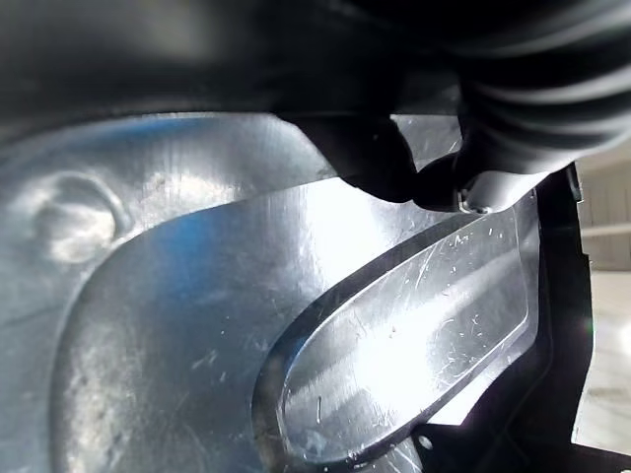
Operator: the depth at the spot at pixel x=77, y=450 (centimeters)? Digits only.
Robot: 6.2
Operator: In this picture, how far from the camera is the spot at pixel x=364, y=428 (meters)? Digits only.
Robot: 0.104
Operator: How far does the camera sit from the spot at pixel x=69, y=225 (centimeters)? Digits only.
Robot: 6.2
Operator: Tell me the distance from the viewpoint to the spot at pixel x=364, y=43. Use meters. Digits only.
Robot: 0.062
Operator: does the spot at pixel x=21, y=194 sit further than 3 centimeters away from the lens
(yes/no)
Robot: Yes
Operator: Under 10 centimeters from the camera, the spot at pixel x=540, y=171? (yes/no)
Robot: Yes
